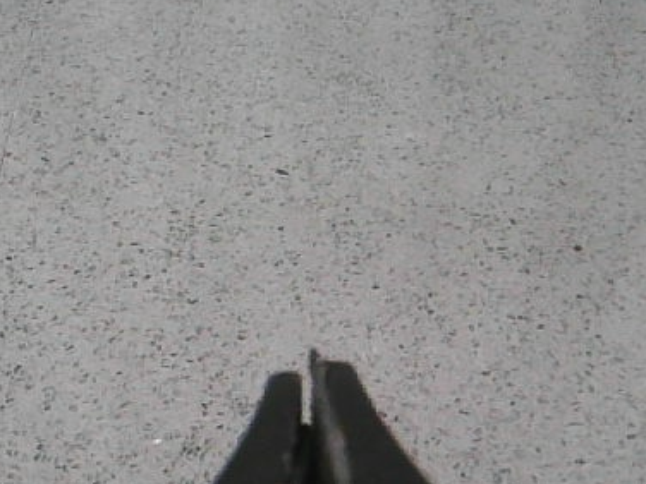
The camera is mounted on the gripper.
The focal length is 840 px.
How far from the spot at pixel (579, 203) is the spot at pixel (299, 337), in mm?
Somewhere around 136 millimetres.
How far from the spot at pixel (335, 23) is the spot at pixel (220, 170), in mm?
Somewhere around 127 millimetres.
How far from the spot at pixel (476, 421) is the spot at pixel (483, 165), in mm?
Somewhere around 127 millimetres.
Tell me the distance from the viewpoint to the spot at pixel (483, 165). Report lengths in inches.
The camera is 14.7 inches from the spot at pixel (483, 165).
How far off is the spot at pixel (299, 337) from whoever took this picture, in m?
About 0.311 metres from the camera.
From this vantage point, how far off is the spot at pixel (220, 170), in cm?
Estimated at 36.9 centimetres.
